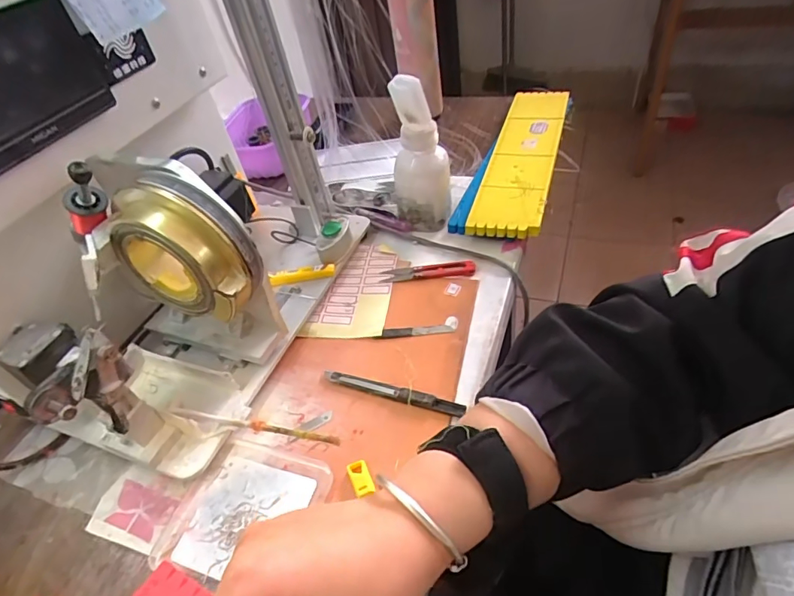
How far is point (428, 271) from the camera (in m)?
0.528
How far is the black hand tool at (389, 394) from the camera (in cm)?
42.2
